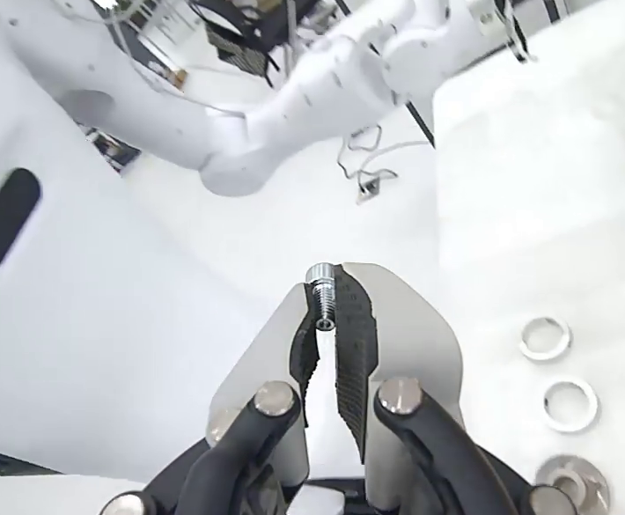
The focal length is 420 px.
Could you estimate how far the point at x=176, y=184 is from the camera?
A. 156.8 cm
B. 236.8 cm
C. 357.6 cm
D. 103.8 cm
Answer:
C.
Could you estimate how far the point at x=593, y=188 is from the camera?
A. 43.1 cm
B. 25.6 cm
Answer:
A.
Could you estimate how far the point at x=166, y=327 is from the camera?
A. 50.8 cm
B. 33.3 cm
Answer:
B.
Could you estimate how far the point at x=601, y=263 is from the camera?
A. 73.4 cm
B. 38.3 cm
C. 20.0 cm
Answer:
B.
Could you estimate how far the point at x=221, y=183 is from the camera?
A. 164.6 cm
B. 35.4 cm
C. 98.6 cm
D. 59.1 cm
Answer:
D.
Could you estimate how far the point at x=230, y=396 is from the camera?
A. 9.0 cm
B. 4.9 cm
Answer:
A.
